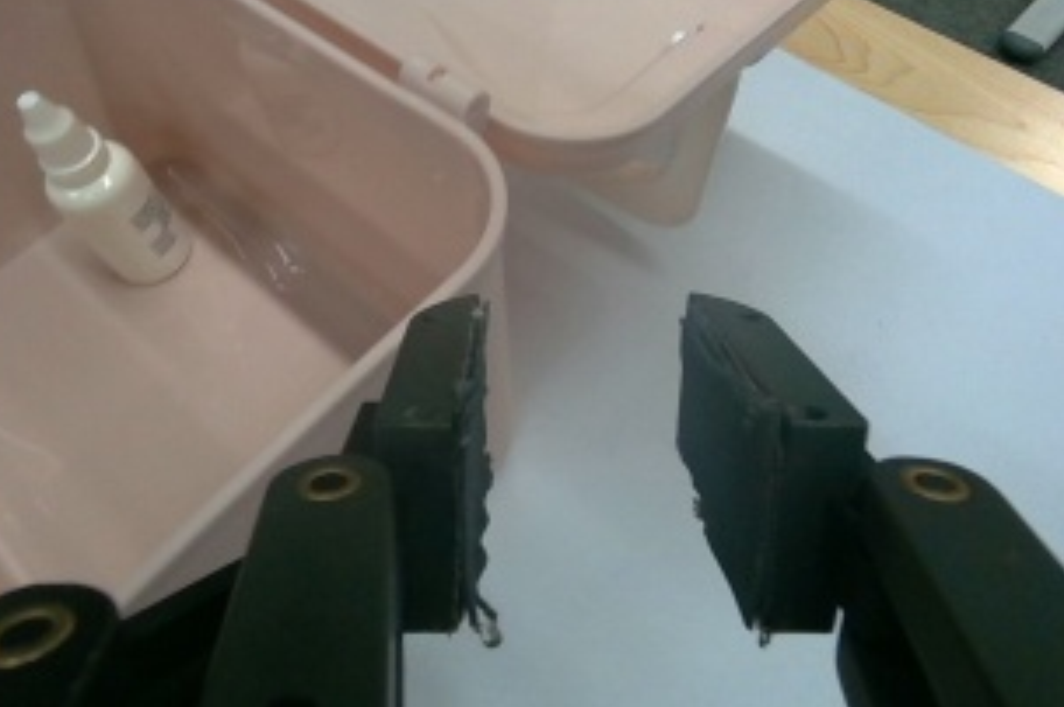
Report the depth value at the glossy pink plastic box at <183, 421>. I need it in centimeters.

~26.3 centimeters

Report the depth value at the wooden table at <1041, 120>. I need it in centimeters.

~34.3 centimeters

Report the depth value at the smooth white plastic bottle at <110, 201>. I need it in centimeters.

~25.4 centimeters

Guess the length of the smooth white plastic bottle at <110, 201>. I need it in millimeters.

~81 millimeters

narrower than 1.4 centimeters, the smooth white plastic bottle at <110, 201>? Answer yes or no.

no

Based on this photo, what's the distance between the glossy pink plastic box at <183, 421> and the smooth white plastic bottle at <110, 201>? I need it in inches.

~3.1 inches

